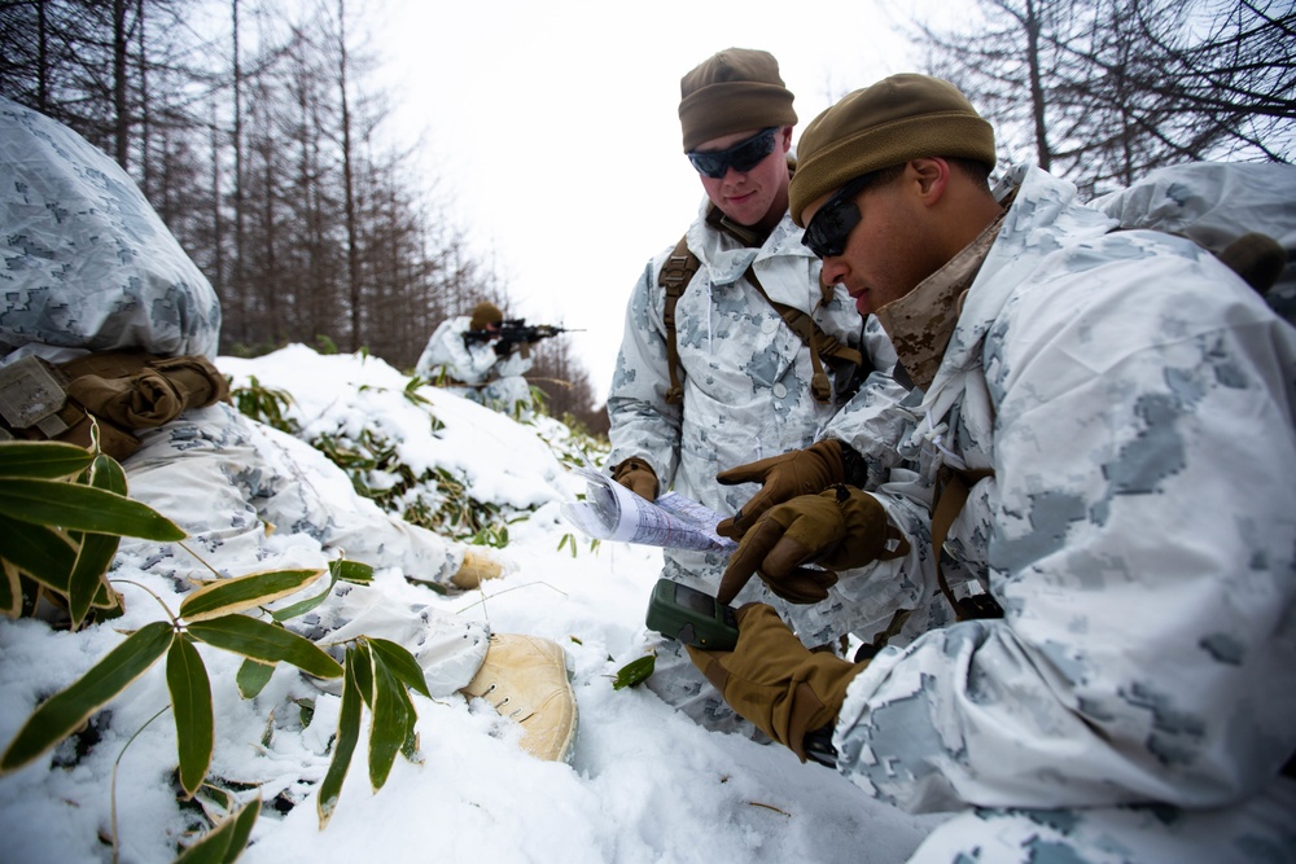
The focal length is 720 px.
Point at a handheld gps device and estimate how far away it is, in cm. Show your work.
Position in the image: (691, 617)
Edge pixels: (649, 597), (736, 639)
Size in the image = sqrt((736 - 649)^2 + (639 - 597)^2) = 97 px
Actual size ≈ 11.8 cm
Depth = focal length * actual size / size in the image = 720 * 11.8 / 97 = 87.6 cm
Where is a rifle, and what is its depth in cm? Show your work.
Position in the image: (515, 334)
Edge pixels: (464, 340), (578, 330)
Size in the image = sqrt((578 - 464)^2 + (340 - 330)^2) = 114 px
Actual size ≈ 67.2 cm
Depth = focal length * actual size / size in the image = 720 * 67.2 / 114 = 424.4 cm
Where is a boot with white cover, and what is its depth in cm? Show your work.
Position in the image: (530, 692)
Edge pixels: (497, 635), (569, 758)
Size in the image = sqrt((569 - 497)^2 + (758 - 635)^2) = 143 px
Actual size ≈ 19.5 cm
Depth = focal length * actual size / size in the image = 720 * 19.5 / 143 = 98.2 cm
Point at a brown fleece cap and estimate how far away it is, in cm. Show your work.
Position in the image: (887, 134)
Edge pixels: (798, 162), (972, 108)
Size in the image = sqrt((972 - 798)^2 + (162 - 108)^2) = 182 px
Actual size ≈ 21.0 cm
Depth = focal length * actual size / size in the image = 720 * 21.0 / 182 = 83.1 cm
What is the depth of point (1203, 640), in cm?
49.9
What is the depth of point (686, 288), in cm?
130.6
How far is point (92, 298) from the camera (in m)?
1.145
